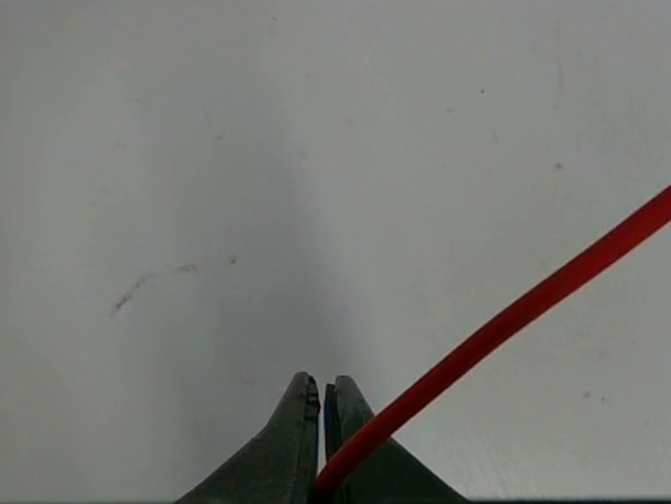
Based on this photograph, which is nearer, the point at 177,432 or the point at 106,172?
the point at 177,432

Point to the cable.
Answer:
(596,263)

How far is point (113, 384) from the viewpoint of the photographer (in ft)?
0.98

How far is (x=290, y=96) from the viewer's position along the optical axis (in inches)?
12.89

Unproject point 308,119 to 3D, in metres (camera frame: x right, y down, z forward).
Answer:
(-0.013, -0.063, 0.323)

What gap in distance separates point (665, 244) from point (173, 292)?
21.7cm

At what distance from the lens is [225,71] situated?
13.18 inches

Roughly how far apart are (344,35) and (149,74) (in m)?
0.10

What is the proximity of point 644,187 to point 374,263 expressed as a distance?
0.12 m

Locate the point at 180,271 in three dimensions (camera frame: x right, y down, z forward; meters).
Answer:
(-0.071, 0.009, 0.309)

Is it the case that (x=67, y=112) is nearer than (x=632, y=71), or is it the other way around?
(x=632, y=71)

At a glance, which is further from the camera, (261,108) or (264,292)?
(261,108)

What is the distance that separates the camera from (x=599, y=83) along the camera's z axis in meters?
0.31

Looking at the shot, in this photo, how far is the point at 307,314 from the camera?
0.30 meters

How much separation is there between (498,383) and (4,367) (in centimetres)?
22.2

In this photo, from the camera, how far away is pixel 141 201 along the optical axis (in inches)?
12.61

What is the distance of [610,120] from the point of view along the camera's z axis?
1.011 ft

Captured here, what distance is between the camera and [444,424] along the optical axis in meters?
0.28
